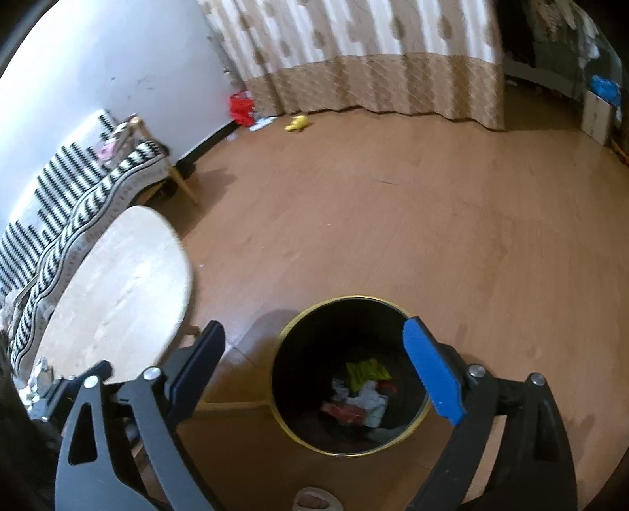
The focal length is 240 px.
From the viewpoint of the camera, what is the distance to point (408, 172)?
35.54 inches

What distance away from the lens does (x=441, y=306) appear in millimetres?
551

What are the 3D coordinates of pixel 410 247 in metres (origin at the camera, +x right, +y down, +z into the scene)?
(0.290, -0.024, 0.689)

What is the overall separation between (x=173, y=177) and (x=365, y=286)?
1.127 m

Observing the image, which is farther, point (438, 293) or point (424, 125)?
point (424, 125)

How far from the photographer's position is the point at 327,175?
1.043 meters

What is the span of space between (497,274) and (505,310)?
0.111 m

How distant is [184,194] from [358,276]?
136.2cm

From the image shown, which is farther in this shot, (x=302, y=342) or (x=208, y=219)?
(x=208, y=219)

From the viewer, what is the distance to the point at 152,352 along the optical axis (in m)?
0.181

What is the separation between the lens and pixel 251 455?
44.7 centimetres

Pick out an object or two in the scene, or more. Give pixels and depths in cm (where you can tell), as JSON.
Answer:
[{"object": "crumpled scrap", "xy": [40, 374]}, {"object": "red packet", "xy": [346, 412], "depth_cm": 43.5}, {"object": "yellow-green wrapper", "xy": [366, 370], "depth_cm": 48.9}]

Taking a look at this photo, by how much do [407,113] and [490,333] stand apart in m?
1.314

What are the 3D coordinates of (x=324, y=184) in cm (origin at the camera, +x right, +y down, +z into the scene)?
(4.4, -30.2, 100.4)

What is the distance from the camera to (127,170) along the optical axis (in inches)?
33.42

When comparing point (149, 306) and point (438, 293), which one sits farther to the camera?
point (438, 293)

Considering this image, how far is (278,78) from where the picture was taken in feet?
4.905

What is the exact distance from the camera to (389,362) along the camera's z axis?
1.571 feet
